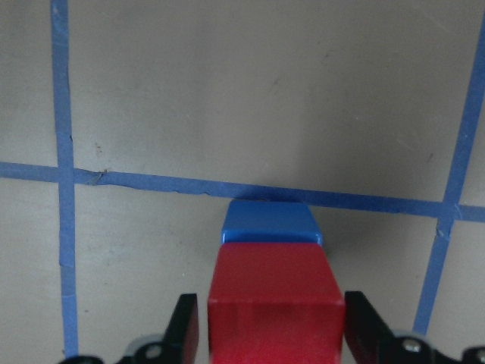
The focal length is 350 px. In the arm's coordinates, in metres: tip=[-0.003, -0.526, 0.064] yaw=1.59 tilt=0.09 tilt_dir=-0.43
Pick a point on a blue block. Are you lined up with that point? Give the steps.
Blue block: pixel (253, 221)
Where the gripper would land: (270, 311)
Error right in the picture: about -0.008 m
Error up in the picture: about 0.034 m
Picture right, in the arm's axes = (cos(yaw), sin(yaw)) = (cos(1.59), sin(1.59)) = (-0.019, 1.000)
Picture up, in the arm's axes = (-sin(yaw), cos(yaw)) = (-1.000, -0.019)
Move = error right * picture right + error up * picture up = -0.008 * (-0.019, 1.000) + 0.034 * (-1.000, -0.019) = (-0.034, -0.009) m
Target = tip + move = (-0.003, -0.526) + (-0.034, -0.009) = (-0.037, -0.535) m
Length of the move = sqrt((-0.034)^2 + (-0.009)^2) = 0.035 m
Lined up (within 0.02 m)? 0.035 >= 0.02, so no
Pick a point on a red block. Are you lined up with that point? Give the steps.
Red block: pixel (276, 305)
Where the gripper would land: (270, 311)
Error right in the picture: about 0.001 m
Error up in the picture: about 0.021 m
Picture right, in the arm's axes = (cos(yaw), sin(yaw)) = (cos(1.59), sin(1.59)) = (-0.019, 1.000)
Picture up, in the arm's axes = (-sin(yaw), cos(yaw)) = (-1.000, -0.019)
Move = error right * picture right + error up * picture up = 0.001 * (-0.019, 1.000) + 0.021 * (-1.000, -0.019) = (-0.021, 0.001) m
Target = tip + move = (-0.003, -0.526) + (-0.021, 0.001) = (-0.024, -0.525) m
Length of the move = sqrt((-0.021)^2 + 0.001^2) = 0.021 m
Lined up (within 0.02 m)? 0.021 >= 0.02, so no
